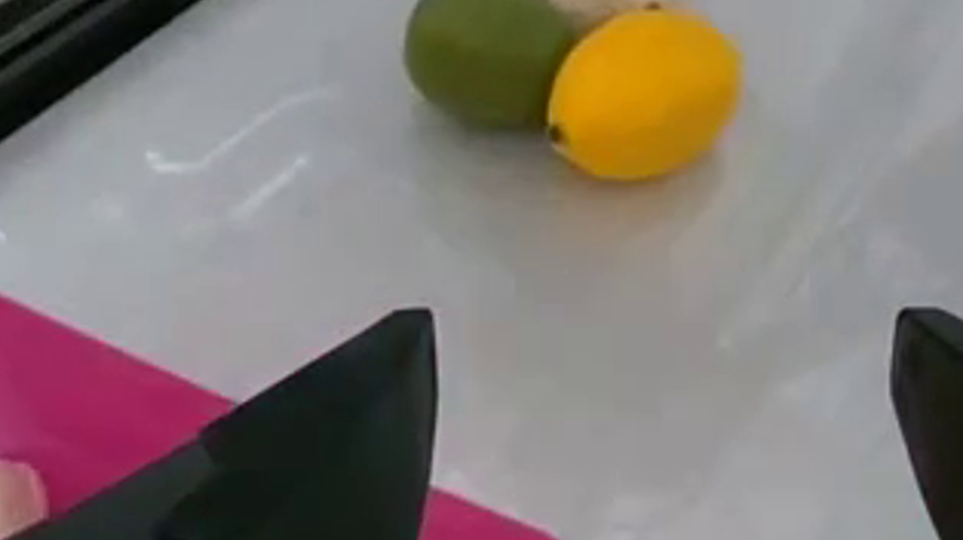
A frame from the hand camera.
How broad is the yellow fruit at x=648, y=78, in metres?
About 0.060 m across.
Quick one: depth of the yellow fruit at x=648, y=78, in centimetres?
That's 31.2 cm.
